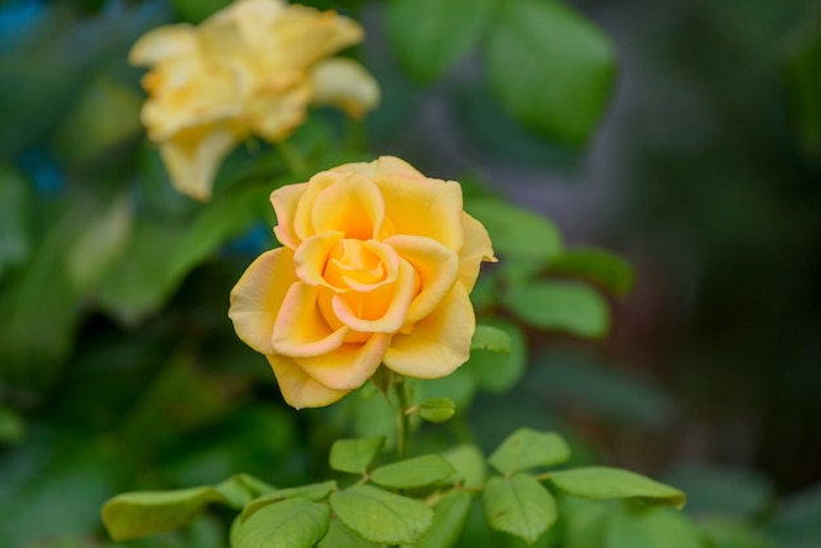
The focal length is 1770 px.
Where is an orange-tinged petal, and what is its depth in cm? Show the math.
Pixel: (261, 298)
Edges: (247, 344), (277, 249)
Size in the image = sqrt((277 - 247)^2 + (344 - 249)^2) = 100 px
Actual size ≈ 3.2 cm
Distance = focal length * actual size / size in the image = 1770 * 3.2 / 100 = 56.6 cm
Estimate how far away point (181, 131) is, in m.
0.819
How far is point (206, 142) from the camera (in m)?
0.832
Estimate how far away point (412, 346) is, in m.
0.561
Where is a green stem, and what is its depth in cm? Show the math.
Pixel: (401, 417)
Edges: (400, 376), (403, 458)
Size in the image = sqrt((403 - 400)^2 + (458 - 376)^2) = 82 px
Actual size ≈ 2.8 cm
Distance = focal length * actual size / size in the image = 1770 * 2.8 / 82 = 60.4 cm
